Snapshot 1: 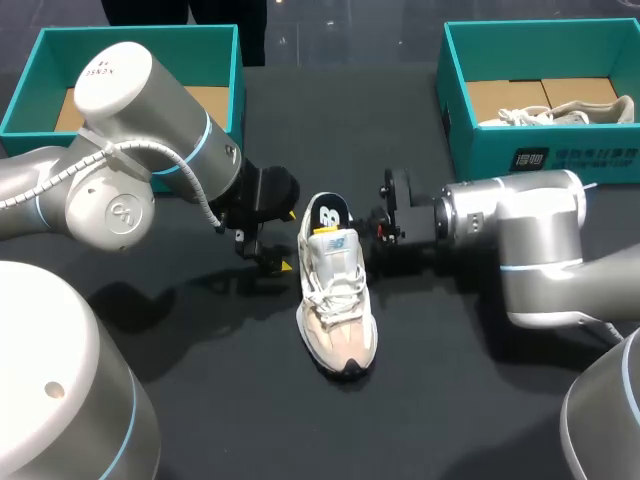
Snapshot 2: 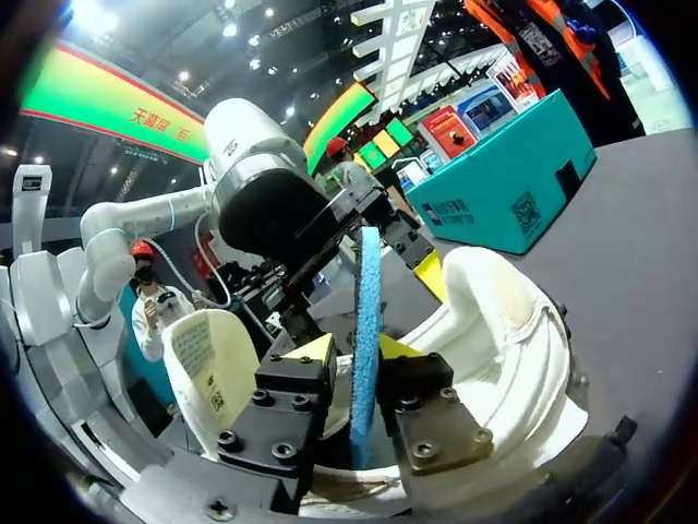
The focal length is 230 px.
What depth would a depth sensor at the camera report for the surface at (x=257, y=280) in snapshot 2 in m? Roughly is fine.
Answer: Roughly 2.2 metres from the viewpoint.
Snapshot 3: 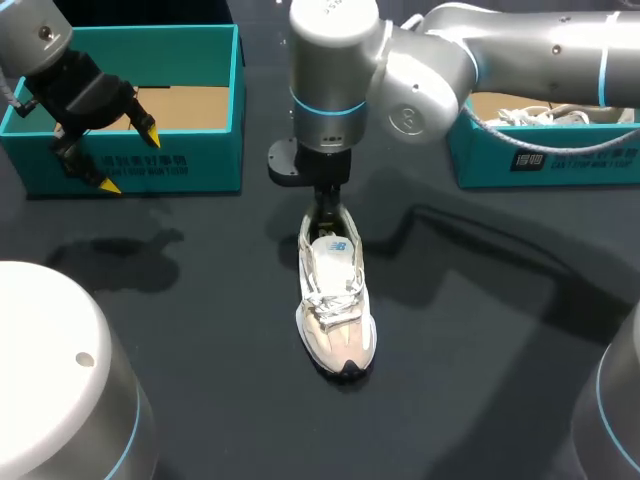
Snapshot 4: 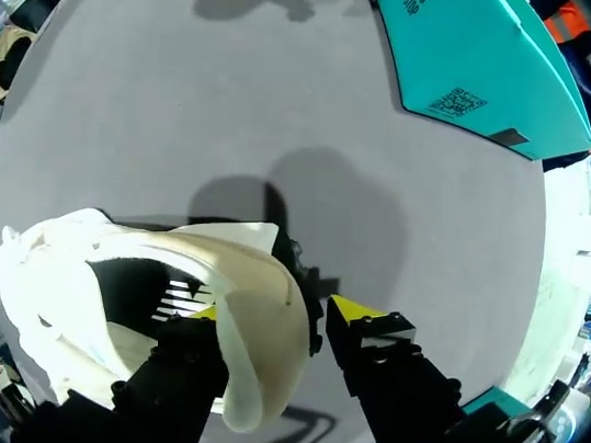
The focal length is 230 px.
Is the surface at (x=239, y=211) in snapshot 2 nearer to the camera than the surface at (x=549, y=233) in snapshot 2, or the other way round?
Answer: The surface at (x=239, y=211) in snapshot 2 is nearer the lens.
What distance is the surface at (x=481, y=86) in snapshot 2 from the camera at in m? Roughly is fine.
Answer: About 5.4 metres from the camera.
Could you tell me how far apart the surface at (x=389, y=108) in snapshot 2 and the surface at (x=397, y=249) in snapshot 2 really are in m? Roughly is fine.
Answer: roughly 8.7 metres
